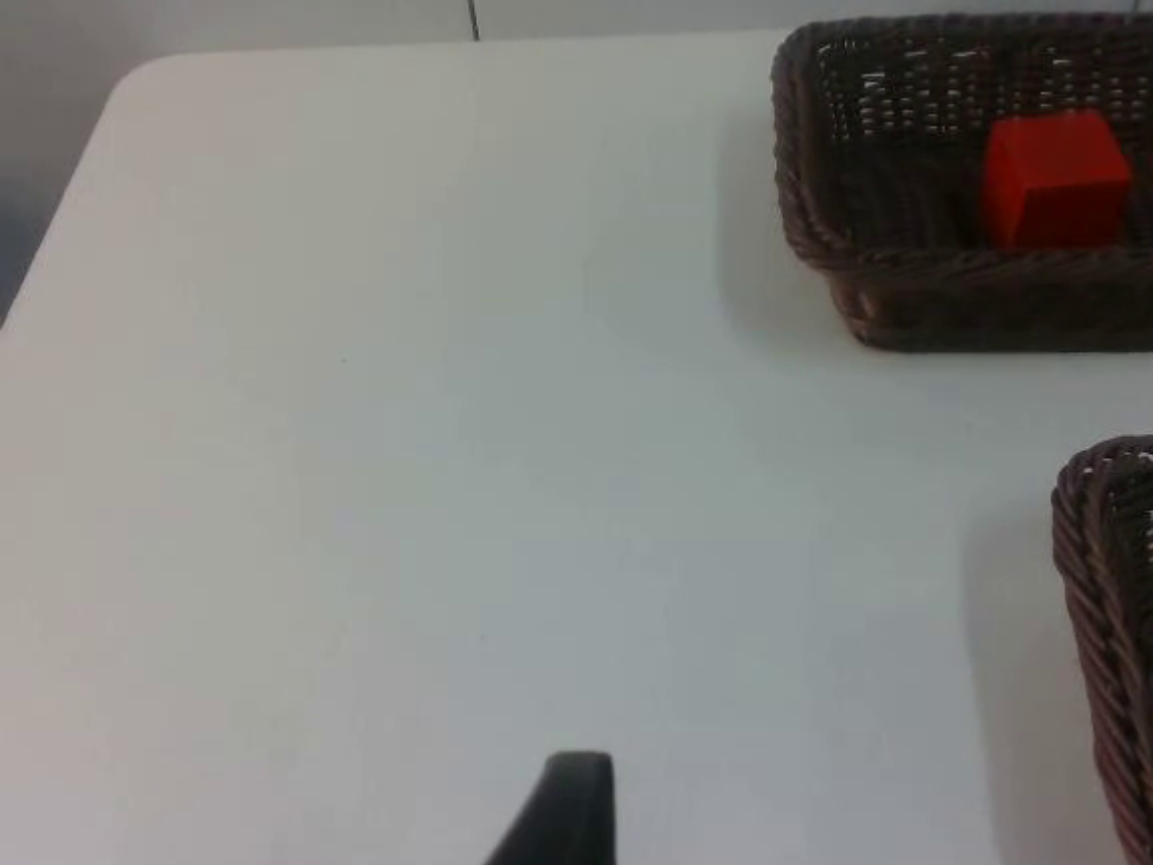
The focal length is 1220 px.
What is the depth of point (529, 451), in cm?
53.3
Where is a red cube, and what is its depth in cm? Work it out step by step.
Location: (1055, 173)
Edge pixels: (983, 179), (1131, 179)
Apparent size = 1131 - 983 = 148 px
Actual size ≈ 6.5 cm
Distance from the camera = focal length · actual size / apparent size = 1220 · 6.5 / 148 = 53.6 cm
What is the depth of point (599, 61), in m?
0.73
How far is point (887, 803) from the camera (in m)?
0.42
